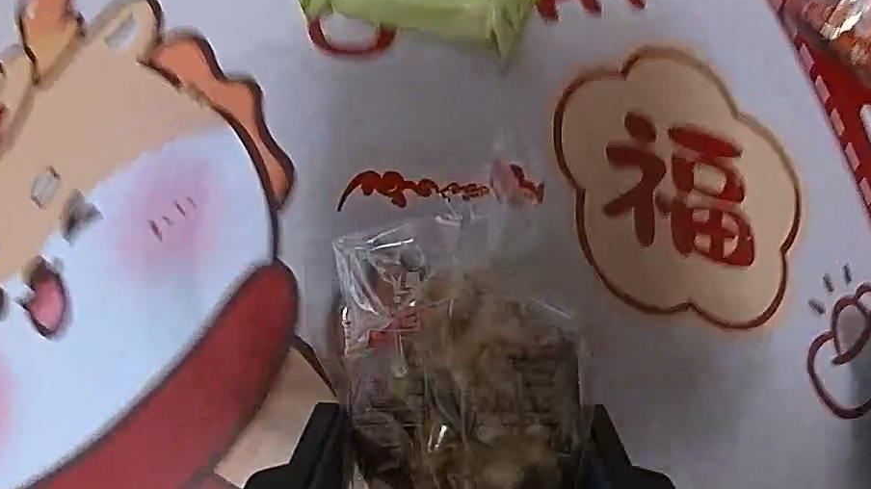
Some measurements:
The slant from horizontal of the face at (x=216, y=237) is 0 degrees.
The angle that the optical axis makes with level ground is 77 degrees.
